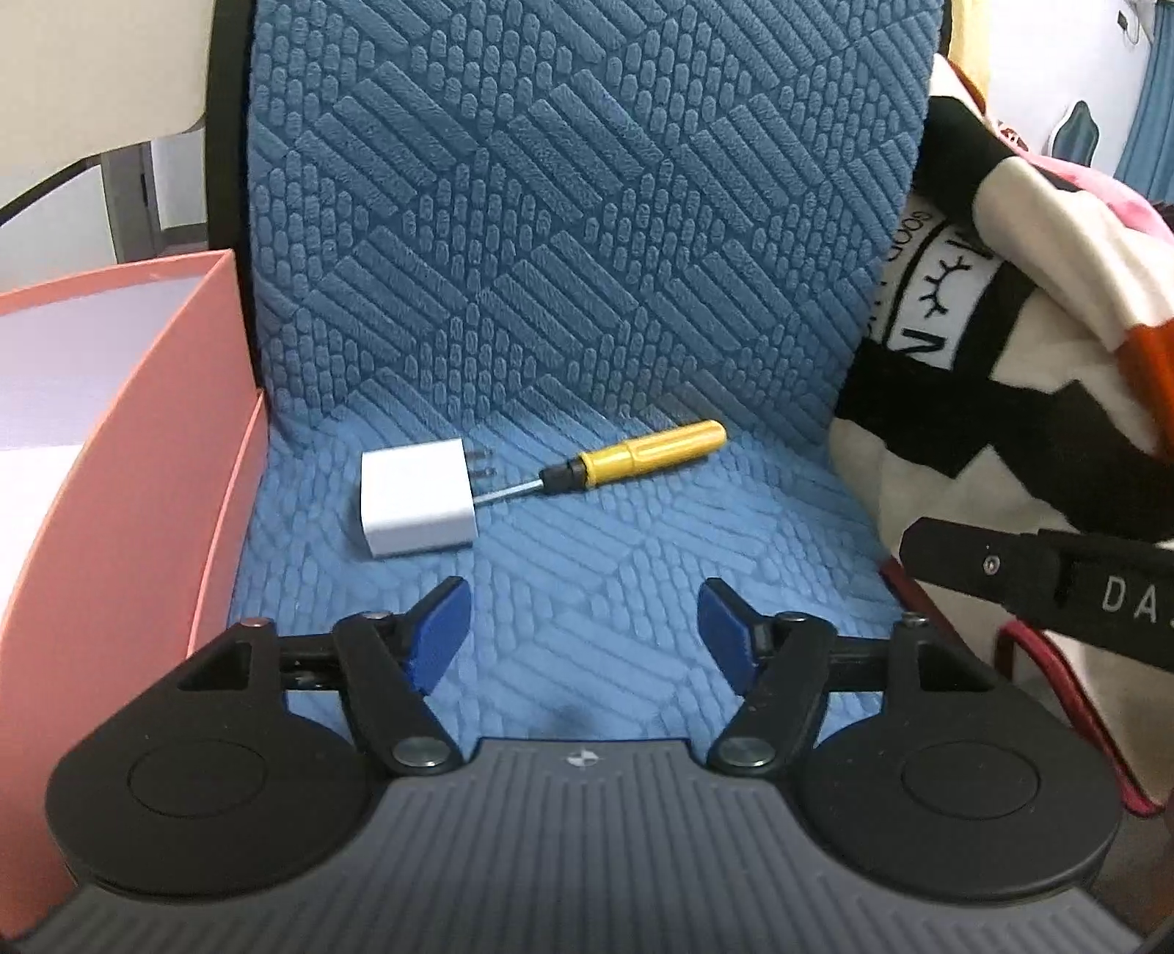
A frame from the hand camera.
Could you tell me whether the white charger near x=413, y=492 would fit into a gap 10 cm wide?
yep
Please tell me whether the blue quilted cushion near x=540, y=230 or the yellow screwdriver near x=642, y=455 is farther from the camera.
the yellow screwdriver
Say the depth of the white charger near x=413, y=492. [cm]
around 24.2 cm
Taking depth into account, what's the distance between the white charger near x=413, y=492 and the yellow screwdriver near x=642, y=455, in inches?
around 5.0 in
